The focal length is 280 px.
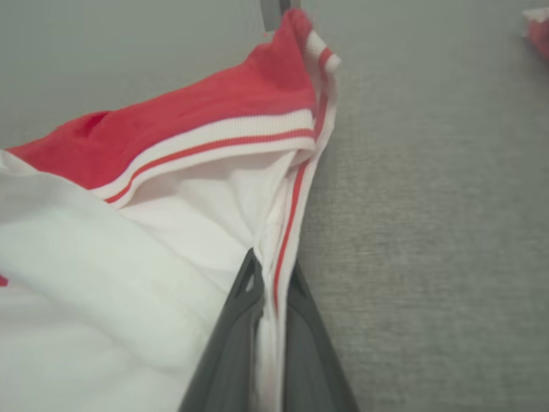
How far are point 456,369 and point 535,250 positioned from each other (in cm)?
4.7

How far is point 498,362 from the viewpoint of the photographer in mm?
71

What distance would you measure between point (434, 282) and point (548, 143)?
0.083m

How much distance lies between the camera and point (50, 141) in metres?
0.151

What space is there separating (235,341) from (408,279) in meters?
0.057

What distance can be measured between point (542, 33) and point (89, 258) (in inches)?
9.75

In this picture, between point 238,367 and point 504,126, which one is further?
point 504,126

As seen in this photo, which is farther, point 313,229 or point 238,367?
point 313,229

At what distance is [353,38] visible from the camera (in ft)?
0.696

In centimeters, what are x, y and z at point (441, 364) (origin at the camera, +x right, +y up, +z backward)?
(4.5, -4.3, -7.3)

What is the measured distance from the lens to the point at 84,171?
0.456ft

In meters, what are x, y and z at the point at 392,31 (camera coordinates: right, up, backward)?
(0.084, 0.124, -0.211)

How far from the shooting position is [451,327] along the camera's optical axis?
7.8 cm

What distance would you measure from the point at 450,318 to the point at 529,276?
0.028 m

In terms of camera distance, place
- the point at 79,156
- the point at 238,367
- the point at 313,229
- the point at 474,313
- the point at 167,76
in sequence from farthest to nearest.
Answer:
the point at 167,76, the point at 79,156, the point at 313,229, the point at 474,313, the point at 238,367

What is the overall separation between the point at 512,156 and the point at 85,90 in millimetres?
308

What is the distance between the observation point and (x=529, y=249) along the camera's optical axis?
88 millimetres

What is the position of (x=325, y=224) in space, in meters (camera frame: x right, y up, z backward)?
(0.019, -0.007, -0.105)

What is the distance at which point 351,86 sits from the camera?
6.43 inches

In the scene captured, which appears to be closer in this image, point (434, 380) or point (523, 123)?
point (434, 380)

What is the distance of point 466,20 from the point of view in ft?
0.678

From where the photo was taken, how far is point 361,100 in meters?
0.152

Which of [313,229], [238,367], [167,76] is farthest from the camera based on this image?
[167,76]
